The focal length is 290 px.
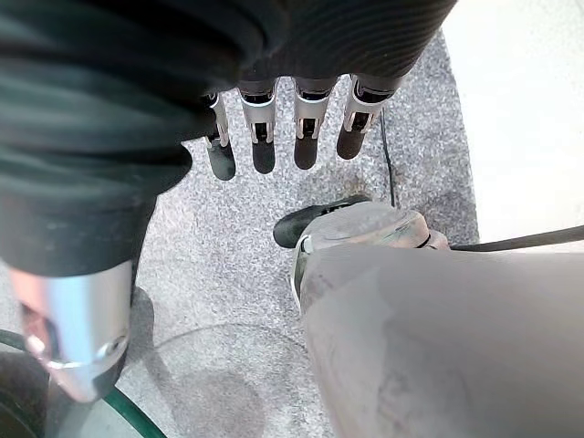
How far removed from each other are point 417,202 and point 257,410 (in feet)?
1.857

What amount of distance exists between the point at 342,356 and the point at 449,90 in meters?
0.597

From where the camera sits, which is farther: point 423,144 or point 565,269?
point 423,144

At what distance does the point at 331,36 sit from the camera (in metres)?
0.060

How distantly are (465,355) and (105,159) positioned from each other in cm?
8.9

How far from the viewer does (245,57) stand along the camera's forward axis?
2.17 inches

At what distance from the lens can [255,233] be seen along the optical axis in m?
0.596

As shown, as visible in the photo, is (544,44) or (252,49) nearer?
(252,49)

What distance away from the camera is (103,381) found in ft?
0.198

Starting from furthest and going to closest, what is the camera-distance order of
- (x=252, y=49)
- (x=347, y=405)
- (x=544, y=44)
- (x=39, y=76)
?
(x=544, y=44), (x=347, y=405), (x=252, y=49), (x=39, y=76)

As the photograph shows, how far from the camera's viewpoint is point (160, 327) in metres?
0.652

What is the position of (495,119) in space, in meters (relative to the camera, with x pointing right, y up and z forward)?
(0.400, 0.213, 0.538)

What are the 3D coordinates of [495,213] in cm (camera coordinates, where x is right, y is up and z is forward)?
(42.4, 3.9, 57.1)

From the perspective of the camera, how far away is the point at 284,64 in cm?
6.8

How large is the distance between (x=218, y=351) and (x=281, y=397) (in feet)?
0.568

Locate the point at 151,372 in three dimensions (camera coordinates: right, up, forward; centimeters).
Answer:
(-29.5, -32.1, 67.4)

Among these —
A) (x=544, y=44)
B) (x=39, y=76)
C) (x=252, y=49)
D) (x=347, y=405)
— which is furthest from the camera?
(x=544, y=44)

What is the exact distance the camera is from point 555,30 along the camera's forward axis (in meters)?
0.509

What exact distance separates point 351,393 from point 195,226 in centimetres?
55.8

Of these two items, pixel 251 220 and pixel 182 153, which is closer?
pixel 182 153

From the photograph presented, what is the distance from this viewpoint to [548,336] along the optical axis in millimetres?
74

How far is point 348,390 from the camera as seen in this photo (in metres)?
0.086

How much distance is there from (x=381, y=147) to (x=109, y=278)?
1.883ft
